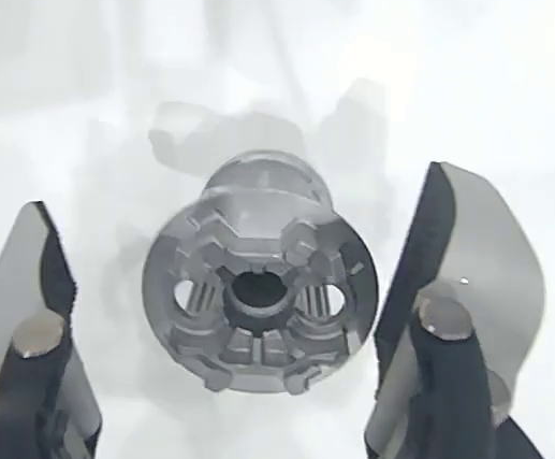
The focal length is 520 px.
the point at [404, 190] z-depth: 175 millimeters
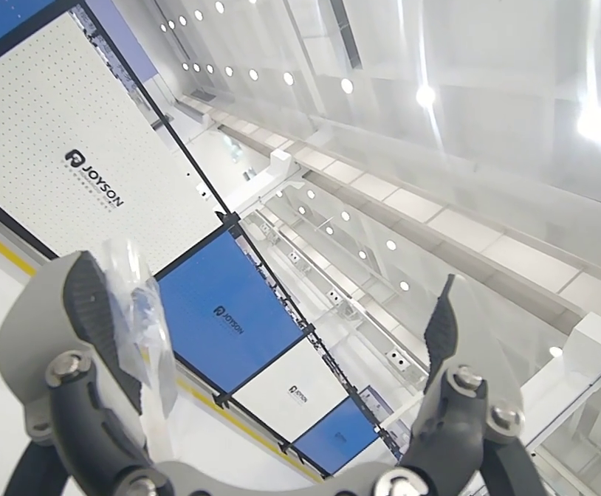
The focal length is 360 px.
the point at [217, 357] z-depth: 2936 millimeters
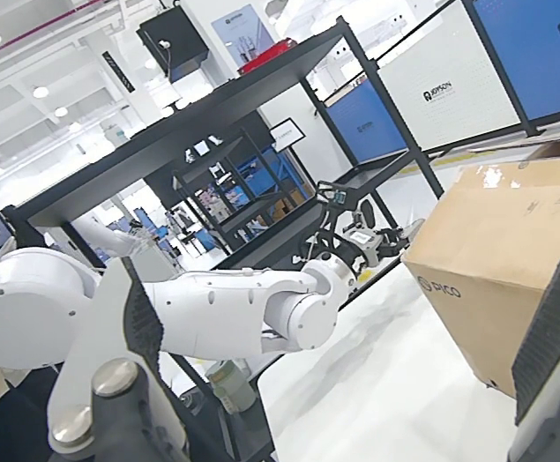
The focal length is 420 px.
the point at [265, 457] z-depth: 896 millimeters
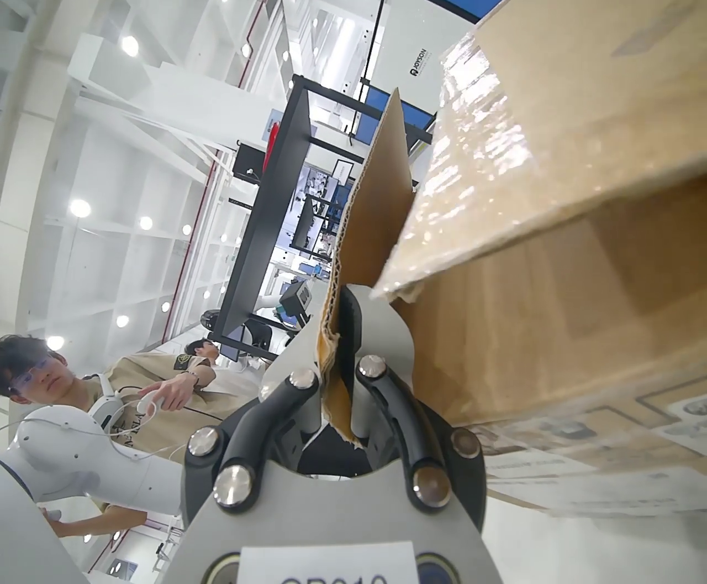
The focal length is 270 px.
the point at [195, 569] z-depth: 57 millimeters
